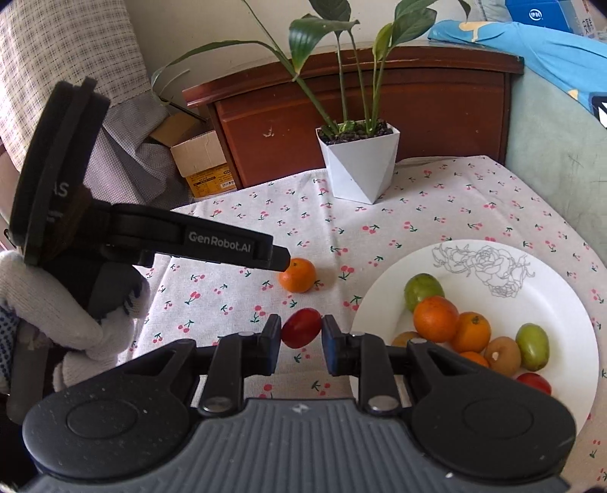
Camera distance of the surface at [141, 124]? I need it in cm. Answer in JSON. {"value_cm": 46.8}
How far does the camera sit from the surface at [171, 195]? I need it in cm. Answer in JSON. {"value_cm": 55.9}
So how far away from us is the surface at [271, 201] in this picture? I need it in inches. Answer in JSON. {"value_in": 15.3}
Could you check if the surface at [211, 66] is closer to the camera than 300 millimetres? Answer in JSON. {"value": false}
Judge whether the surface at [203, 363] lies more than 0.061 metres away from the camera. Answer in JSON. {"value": true}
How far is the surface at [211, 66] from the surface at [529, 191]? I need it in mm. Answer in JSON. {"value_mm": 781}
